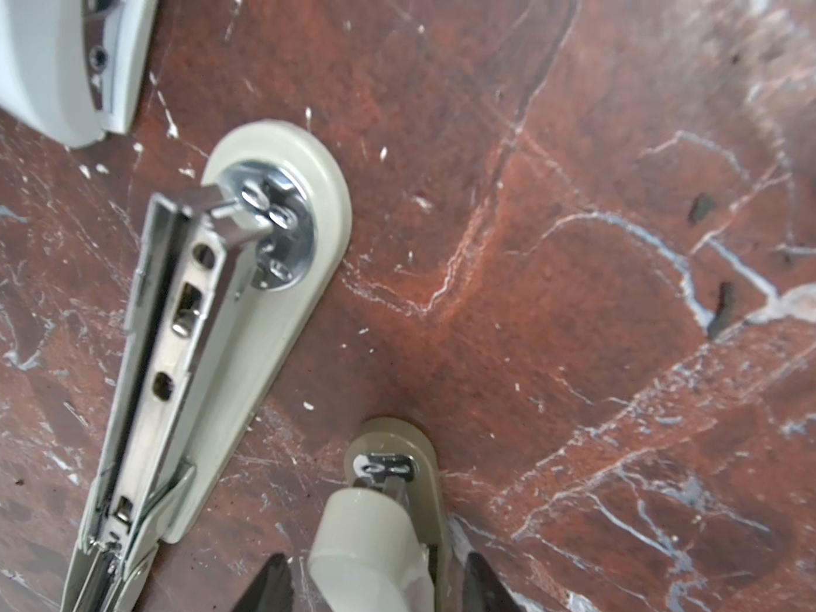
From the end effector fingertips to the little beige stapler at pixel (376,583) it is 1.0 cm.
